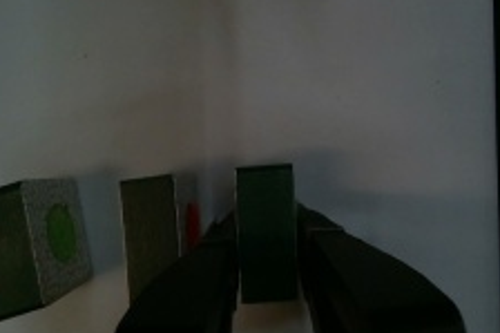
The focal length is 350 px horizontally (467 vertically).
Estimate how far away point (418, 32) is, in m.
0.153
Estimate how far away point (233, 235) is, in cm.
11.9
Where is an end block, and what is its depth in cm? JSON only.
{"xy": [264, 224], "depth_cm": 12.0}
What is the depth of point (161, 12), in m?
0.159
